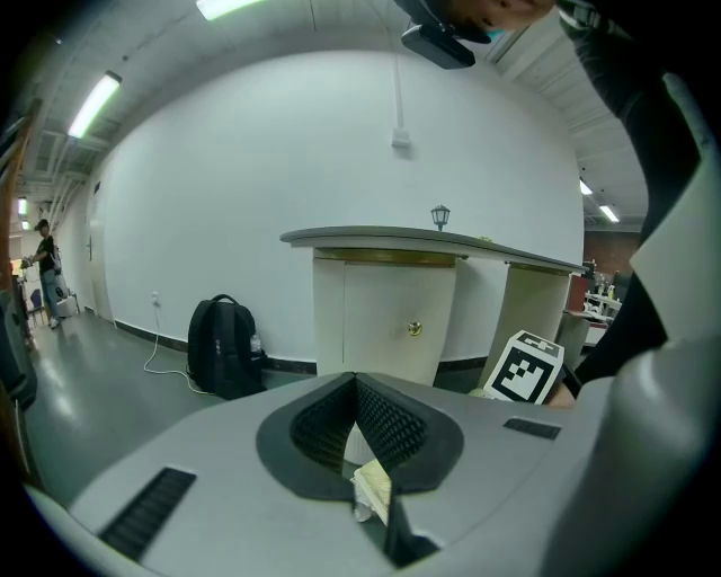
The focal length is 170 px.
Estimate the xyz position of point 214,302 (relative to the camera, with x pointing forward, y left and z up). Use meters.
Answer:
(0.675, 0.677, -0.072)

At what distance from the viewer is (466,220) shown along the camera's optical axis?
78.2cm

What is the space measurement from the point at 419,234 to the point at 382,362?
268mm

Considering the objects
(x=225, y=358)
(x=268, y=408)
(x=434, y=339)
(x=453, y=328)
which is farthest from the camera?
(x=453, y=328)

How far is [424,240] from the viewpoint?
0.709ft

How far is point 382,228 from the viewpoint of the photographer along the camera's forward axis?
20.2 centimetres

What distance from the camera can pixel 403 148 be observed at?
0.705 metres

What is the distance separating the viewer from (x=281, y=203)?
0.756 metres

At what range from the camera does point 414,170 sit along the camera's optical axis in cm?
73.2

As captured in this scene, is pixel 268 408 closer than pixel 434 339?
Yes

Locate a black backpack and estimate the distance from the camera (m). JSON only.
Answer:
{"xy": [227, 344], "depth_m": 0.633}

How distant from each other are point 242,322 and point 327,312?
22.91 inches

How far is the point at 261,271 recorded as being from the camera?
2.690 ft

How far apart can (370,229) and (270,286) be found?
0.785m

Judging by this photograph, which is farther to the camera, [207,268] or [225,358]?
[207,268]

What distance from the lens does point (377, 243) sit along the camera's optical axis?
22.6 cm

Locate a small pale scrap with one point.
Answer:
[372, 491]

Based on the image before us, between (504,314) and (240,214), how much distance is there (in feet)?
4.579

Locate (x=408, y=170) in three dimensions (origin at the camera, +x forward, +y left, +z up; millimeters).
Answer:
(732, -260, 585)
